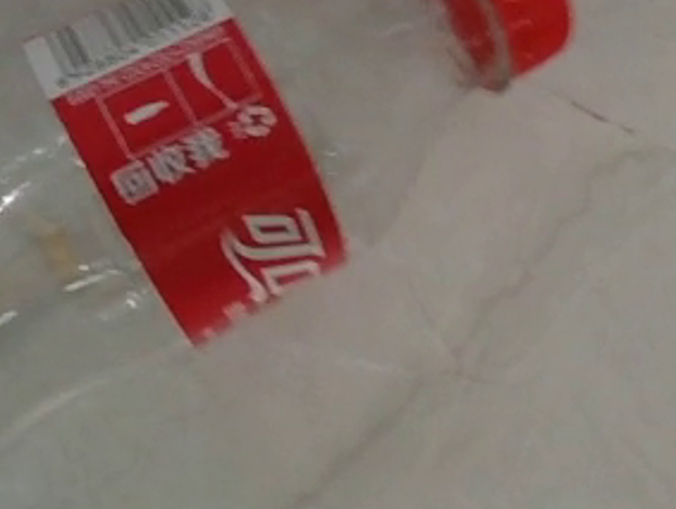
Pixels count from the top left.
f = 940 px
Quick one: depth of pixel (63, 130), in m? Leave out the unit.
0.145
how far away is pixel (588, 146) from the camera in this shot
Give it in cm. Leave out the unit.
21.7
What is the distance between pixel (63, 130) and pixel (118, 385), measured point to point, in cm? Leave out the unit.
7.4
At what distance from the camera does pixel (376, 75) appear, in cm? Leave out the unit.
21.1
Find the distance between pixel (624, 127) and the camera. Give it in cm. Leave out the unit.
21.8
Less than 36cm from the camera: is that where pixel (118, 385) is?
Yes.
